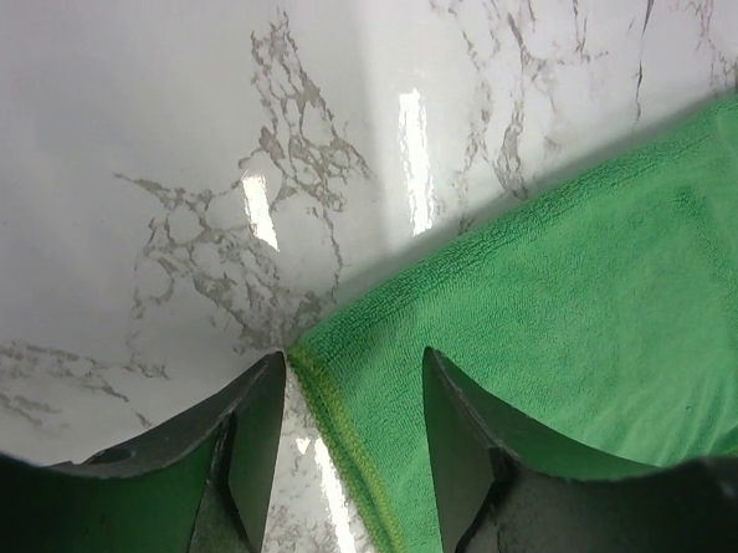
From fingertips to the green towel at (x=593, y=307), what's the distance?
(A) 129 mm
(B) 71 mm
(A) 129 mm
